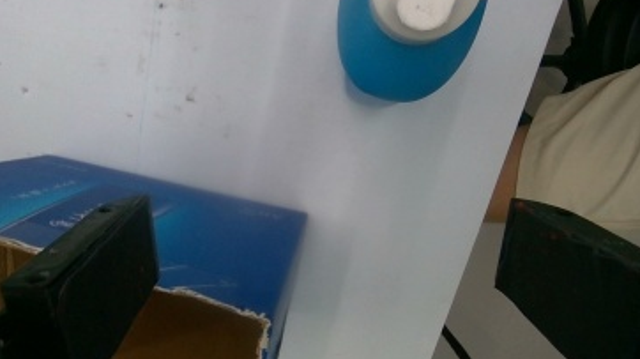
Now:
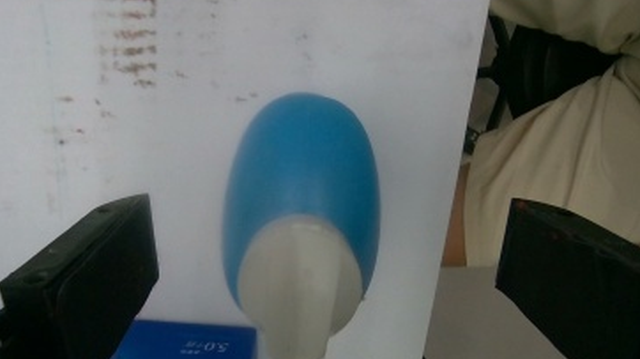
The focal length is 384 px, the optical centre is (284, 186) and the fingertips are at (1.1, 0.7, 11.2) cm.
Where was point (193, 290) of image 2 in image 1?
[256, 168]
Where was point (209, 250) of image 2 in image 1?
[276, 129]
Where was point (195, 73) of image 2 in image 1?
out of view
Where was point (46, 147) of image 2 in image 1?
[147, 9]
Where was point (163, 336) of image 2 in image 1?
[220, 202]
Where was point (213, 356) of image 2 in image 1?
[266, 220]
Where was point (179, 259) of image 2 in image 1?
[249, 133]
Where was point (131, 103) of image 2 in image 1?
out of view
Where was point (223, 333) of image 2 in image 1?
[278, 210]
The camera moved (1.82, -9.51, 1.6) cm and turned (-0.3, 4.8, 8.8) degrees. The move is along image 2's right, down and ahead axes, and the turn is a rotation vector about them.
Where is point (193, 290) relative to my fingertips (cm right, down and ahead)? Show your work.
In image 1: (256, 168)
Lens distortion: small
With the camera's turn undone = (256, 168) rotated by (0.3, -4.8, -8.8) degrees = (221, 173)
Parallax in y = 173 - 290 = -117 px
Pixels from centre = 173 - 186 = -13 px
Depth = (focal length · move down - pixels from centre · move ahead) / parallax = (384 · (-9.51) - (-13) · 1.6) / (-117) = (-3651.84 - (-20.8)) / (-117) = -3631.04 / (-117) = 31.0 cm
Right of the camera = (x - centre x) · depth / focal length = (193 - 284) · 31.0 / 384 = -7.3 cm
Down from the camera = (y - centre y) · depth / focal length = (290 - 186) · 31.0 / 384 = 8.4 cm
From the fingertips = (right, down, depth) - fingertips = (-7.3, 8.4, 31.0) - (1.1, 0.7, 11.2) = (-8.4, 7.7, 19.8) cm
Is that point where the fingertips would close? no
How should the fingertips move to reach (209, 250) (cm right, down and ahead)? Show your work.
In image 1: (276, 129)
Lens distortion: small
With the camera's turn undone = (276, 129) rotated by (0.3, -4.8, -8.8) degrees = (235, 131)
Parallax in y = 131 - 250 = -119 px
Pixels from centre = 131 - 186 = -55 px
Depth = (focal length · move down - pixels from centre · move ahead) / parallax = (384 · (-9.51) - (-55) · 1.6) / (-119) = (-3651.84 - (-88)) / (-119) = -3563.84 / (-119) = 29.9 cm
Right of the camera = (x - centre x) · depth / focal length = (209 - 284) · 29.9 / 384 = -5.8 cm
Down from the camera = (y - centre y) · depth / focal length = (250 - 186) · 29.9 / 384 = 5.0 cm
From the fingertips = (right, down, depth) - fingertips = (-5.8, 5.0, 29.9) - (1.1, 0.7, 11.2) = (-6.9, 4.3, 18.7) cm
Is that point where the fingertips would close? no
